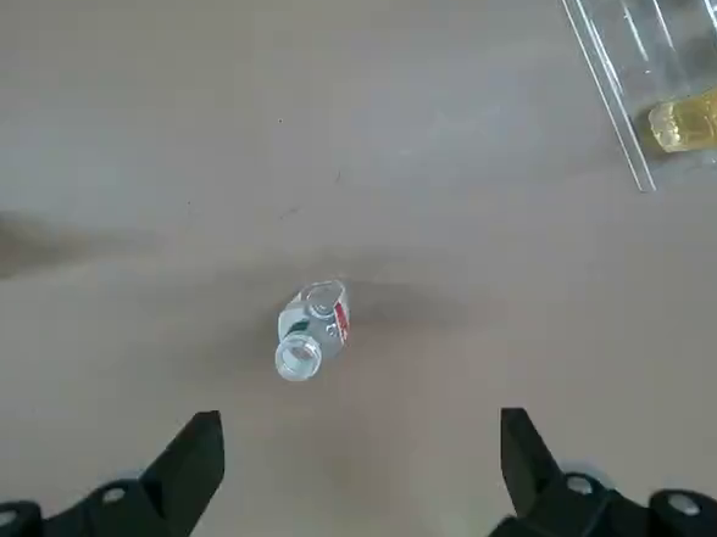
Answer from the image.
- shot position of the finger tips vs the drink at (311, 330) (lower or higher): Lower.
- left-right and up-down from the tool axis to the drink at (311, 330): Left: 7 centimetres; down: 6 centimetres.
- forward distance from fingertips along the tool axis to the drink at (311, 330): 29 centimetres.
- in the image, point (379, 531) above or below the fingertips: Below.
